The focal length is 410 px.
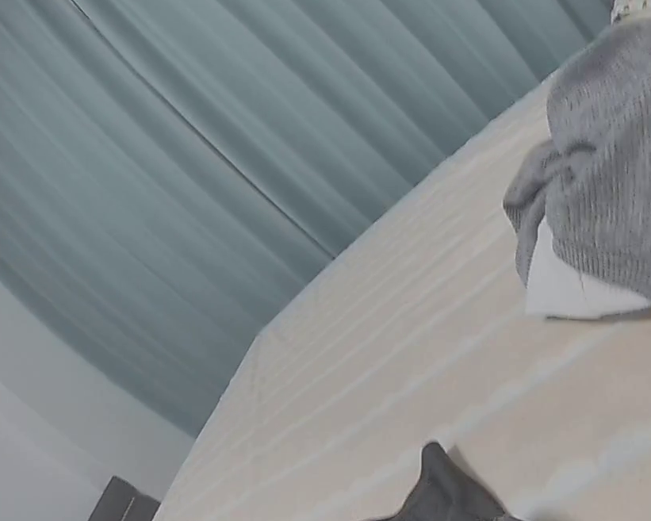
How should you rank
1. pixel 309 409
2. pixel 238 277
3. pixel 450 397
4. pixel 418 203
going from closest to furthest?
pixel 450 397 → pixel 309 409 → pixel 418 203 → pixel 238 277

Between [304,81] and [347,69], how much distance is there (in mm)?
162

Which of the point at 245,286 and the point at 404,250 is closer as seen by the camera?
the point at 404,250

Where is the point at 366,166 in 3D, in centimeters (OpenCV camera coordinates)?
(13.8, -34.0, 150.2)

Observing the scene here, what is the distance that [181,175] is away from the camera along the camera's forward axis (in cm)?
177.4

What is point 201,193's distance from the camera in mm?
1777

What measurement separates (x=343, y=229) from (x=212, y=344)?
3.215 ft

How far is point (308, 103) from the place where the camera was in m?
1.48

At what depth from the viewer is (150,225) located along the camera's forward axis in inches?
75.71

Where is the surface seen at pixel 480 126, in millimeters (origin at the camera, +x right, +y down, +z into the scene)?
(499, -470, 1315)

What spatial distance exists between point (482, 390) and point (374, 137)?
1.31 m

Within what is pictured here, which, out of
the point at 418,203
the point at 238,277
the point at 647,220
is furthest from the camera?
the point at 238,277

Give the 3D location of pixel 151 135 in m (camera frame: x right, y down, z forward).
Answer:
(-0.729, -0.505, 1.733)

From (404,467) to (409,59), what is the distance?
53.04 inches

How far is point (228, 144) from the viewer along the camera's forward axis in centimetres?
164.7

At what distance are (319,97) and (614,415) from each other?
1473 mm

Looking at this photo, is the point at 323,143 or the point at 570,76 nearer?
the point at 570,76

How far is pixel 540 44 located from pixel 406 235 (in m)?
0.93

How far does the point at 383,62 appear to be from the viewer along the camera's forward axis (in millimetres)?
1344

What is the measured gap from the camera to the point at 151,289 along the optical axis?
6.823 ft

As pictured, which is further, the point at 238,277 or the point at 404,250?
the point at 238,277

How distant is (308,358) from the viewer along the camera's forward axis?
718 millimetres

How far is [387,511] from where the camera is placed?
0.24 metres
